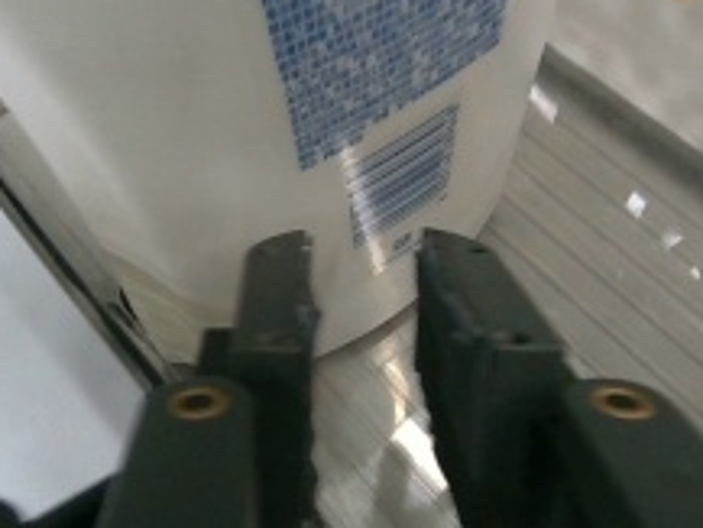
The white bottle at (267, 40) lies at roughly 0.081 metres from the camera.
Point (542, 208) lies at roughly 0.195 metres from the camera.
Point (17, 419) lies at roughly 0.175 metres from the camera.
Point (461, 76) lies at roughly 0.110 metres from the camera.
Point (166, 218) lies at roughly 0.101 metres from the camera.
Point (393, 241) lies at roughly 0.141 metres from the camera.
